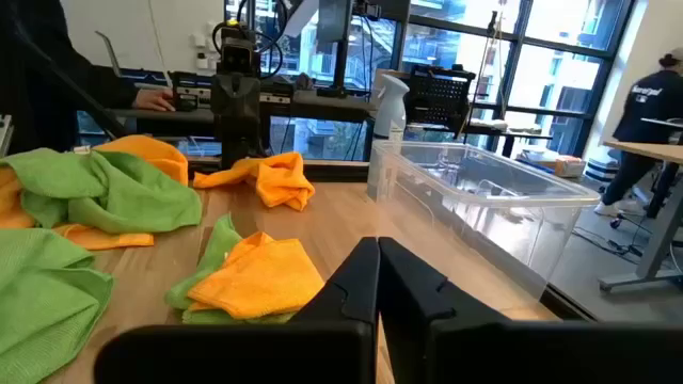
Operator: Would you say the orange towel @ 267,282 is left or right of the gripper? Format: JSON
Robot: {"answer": "left"}
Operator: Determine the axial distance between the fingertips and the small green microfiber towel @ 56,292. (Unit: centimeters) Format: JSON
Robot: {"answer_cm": 16.0}
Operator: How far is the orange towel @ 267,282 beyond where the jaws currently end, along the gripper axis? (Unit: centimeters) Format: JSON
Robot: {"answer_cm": 17.1}
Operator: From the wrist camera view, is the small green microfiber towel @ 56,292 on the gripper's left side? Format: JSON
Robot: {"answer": true}
